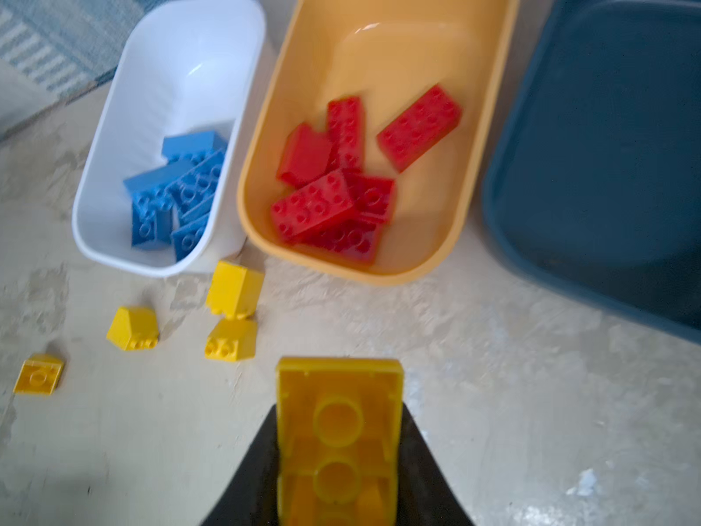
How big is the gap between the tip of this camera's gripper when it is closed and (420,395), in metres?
0.15

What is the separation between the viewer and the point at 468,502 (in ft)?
0.70

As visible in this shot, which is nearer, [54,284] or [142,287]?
[142,287]

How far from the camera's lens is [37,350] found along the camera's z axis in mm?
334

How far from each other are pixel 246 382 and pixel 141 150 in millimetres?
256

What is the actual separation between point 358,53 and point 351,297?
0.726ft

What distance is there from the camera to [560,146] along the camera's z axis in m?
0.23

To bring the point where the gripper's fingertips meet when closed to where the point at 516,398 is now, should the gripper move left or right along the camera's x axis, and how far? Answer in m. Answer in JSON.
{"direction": "right", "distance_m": 0.122}

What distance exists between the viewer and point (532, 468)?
0.21 metres

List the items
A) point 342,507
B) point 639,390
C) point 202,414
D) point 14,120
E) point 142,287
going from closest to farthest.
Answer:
point 342,507, point 639,390, point 202,414, point 142,287, point 14,120

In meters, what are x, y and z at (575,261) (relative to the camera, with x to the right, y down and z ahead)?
(0.158, -0.001, 0.216)

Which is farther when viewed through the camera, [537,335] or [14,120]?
[14,120]

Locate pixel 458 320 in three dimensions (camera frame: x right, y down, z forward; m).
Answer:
(0.082, 0.041, 0.232)

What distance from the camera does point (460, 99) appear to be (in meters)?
0.26

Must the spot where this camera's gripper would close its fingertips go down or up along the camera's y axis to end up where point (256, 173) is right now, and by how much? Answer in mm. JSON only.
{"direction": "up", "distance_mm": 115}

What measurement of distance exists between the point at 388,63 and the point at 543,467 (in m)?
0.33

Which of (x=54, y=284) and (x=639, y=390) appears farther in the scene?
(x=54, y=284)

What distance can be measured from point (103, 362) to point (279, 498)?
13.66 inches

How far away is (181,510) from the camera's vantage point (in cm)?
26.0

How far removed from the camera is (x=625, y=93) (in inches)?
8.93

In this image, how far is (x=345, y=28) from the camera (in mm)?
281

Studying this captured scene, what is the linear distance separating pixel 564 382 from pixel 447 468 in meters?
0.10

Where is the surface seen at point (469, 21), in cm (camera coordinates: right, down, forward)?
(9.9, -19.1, 25.2)

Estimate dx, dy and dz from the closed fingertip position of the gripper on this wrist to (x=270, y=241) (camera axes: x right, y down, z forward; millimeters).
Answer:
(-54, -64, 120)

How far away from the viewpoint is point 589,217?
219 millimetres

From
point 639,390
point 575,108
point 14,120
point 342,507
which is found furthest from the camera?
point 14,120

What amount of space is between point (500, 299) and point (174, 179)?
0.30 metres
